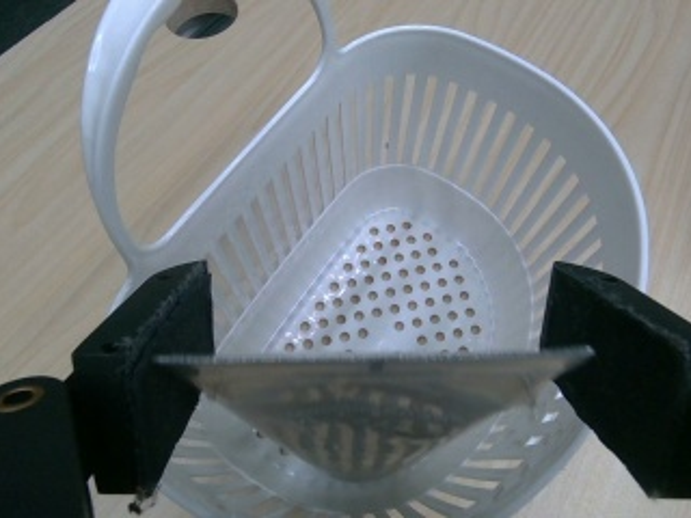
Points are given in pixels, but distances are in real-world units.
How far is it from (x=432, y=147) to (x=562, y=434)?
13.6 cm

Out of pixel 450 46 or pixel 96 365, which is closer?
pixel 96 365

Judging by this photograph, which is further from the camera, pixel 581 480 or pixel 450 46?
pixel 581 480

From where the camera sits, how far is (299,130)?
15.5 centimetres

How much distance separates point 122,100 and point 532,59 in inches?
10.91

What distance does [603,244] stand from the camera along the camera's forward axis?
141 millimetres

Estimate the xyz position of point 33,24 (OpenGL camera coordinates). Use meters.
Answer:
(-0.859, 0.646, -1.254)

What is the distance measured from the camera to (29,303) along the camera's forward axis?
0.732 feet

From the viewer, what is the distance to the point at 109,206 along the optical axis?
99 millimetres

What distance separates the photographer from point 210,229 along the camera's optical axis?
13.8cm

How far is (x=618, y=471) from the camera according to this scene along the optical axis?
0.193m

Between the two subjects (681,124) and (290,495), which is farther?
(681,124)

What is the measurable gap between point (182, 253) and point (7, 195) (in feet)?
0.611

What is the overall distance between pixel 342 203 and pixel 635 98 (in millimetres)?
198

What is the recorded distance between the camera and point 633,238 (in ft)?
0.415

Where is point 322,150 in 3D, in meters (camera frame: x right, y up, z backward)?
(-0.009, 0.041, -0.175)

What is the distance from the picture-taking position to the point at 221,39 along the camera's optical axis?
302 mm

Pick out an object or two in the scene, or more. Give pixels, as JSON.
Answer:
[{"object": "clear three-cornered packet", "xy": [366, 421]}]
